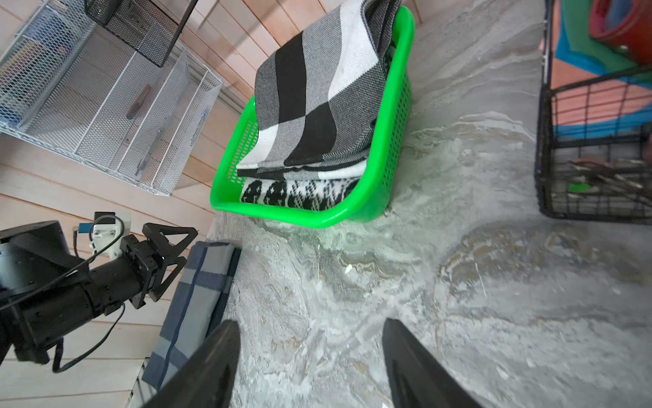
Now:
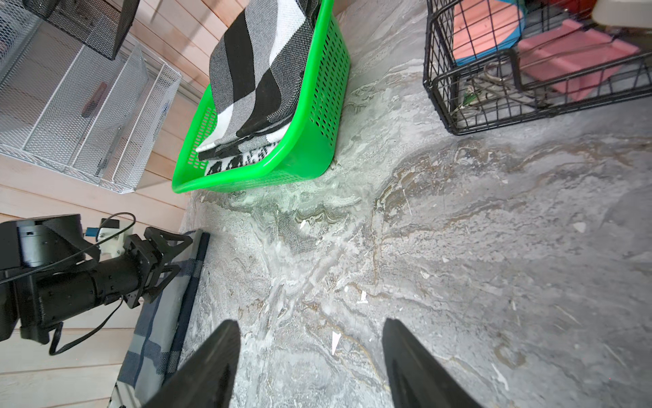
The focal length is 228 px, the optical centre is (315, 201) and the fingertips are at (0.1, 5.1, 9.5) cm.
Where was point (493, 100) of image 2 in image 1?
[608, 194]
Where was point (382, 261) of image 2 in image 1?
[447, 341]
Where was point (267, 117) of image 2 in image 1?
[322, 155]
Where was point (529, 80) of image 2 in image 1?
out of view
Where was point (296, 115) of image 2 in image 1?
[367, 173]
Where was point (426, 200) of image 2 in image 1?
[506, 285]
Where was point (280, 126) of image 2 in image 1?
[336, 167]
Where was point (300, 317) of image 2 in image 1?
[343, 374]
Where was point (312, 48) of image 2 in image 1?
[386, 98]
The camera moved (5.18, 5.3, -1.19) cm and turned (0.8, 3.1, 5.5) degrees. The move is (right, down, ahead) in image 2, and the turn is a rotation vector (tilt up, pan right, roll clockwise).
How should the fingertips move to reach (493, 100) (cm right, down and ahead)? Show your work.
Match in image 1: (608, 194)
Lens distortion: small
Without the rotation = (608, 194) rotated by (-0.8, -3.1, -5.5) degrees = (575, 172)
Parallax in x = 575 - 493 = 82 px
Pixels from centre = 575 - 315 = 260 px
Depth = (focal length · move right - pixels from centre · move ahead) / parallax = (228 · 5.18 - 260 · (-1.19)) / 82 = (1181.04 - (-309.4)) / 82 = 1490.44 / 82 = 18.2 cm
Right of the camera ≈ 14.3 cm
Down from the camera ≈ -7.5 cm
From the fingertips = (right, down, depth) - fingertips = (14.3, -7.5, 18.2) - (0.1, 5.1, 9.5) = (14.2, -12.6, 8.7) cm
Between the fingers? no
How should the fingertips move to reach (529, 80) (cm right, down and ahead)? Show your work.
Match in image 1: out of view, so can't triangulate
Depth by eye ≈ 15.7 cm
Right of the camera ≈ 14.8 cm
Down from the camera ≈ -7.8 cm
From the fingertips = (right, down, depth) - fingertips = (14.8, -7.8, 15.7) - (0.1, 5.1, 9.5) = (14.7, -12.9, 6.2) cm
Between the fingers? no
